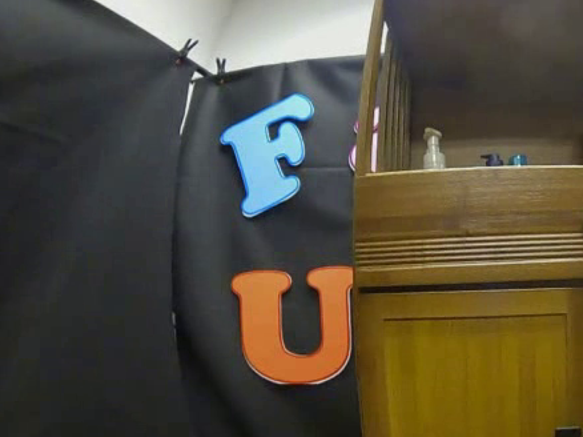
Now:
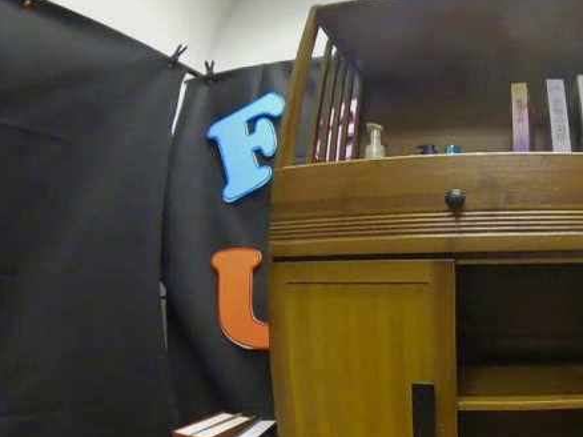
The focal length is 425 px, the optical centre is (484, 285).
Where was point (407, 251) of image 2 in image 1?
[540, 277]
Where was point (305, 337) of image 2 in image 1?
[409, 379]
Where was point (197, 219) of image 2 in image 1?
[212, 236]
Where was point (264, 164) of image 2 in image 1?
[291, 174]
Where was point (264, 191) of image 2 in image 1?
[298, 204]
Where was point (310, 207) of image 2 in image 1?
[412, 224]
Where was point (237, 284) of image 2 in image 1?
[263, 312]
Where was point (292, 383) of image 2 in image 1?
[390, 430]
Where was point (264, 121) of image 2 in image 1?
[288, 126]
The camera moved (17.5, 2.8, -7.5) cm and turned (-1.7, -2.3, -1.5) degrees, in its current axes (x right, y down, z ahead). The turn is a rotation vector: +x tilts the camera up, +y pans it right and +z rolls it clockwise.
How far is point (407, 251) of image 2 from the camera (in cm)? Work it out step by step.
In image 1: (540, 277)
Lens distortion: too large to triangulate
Depth by eye ≈ 52.7 cm
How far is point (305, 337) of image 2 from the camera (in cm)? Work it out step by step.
In image 1: (409, 379)
Lens distortion: too large to triangulate
Depth by eye ≈ 53.2 cm
